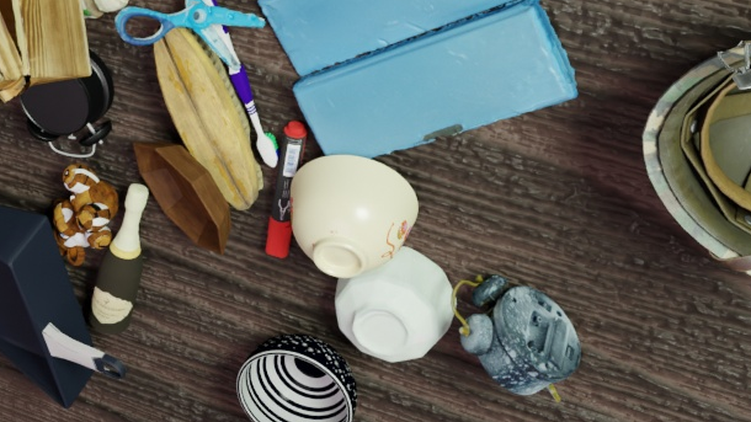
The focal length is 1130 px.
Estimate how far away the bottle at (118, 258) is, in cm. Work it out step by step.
Opposite edges: (145, 186), (102, 334)
Real size across the line of sight ~ 16.0 cm
Size in the image = sqrt((145 - 102)**2 + (334 - 186)**2) = 154 px
Distance = focal length * real size / size in the image = 1130 * 16.0 / 154 = 117.4 cm
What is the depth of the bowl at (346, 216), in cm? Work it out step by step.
Opposite edges: (290, 216), (417, 216)
Real size across the line of sight ~ 11.4 cm
Size in the image = 417 - 290 = 127 px
Distance = focal length * real size / size in the image = 1130 * 11.4 / 127 = 101.4 cm
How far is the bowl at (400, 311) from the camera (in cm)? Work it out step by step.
Opposite edges: (334, 304), (453, 304)
Real size across the line of sight ~ 11.2 cm
Size in the image = 453 - 334 = 119 px
Distance = focal length * real size / size in the image = 1130 * 11.2 / 119 = 106.4 cm
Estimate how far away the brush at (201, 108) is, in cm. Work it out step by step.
Opposite edges: (167, 33), (252, 206)
Real size across the line of sight ~ 17.9 cm
Size in the image = sqrt((252 - 167)**2 + (206 - 33)**2) = 193 px
Distance = focal length * real size / size in the image = 1130 * 17.9 / 193 = 104.8 cm
